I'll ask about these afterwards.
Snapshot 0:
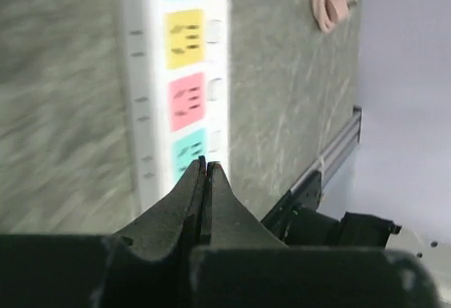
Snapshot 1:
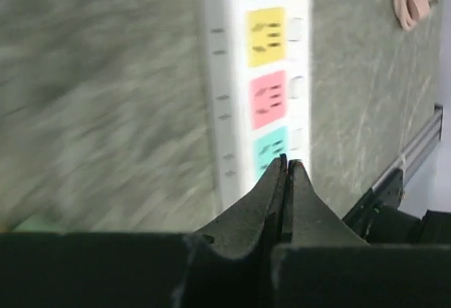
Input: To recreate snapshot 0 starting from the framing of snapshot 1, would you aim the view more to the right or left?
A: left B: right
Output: B
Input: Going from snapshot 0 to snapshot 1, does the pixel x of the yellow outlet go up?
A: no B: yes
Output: B
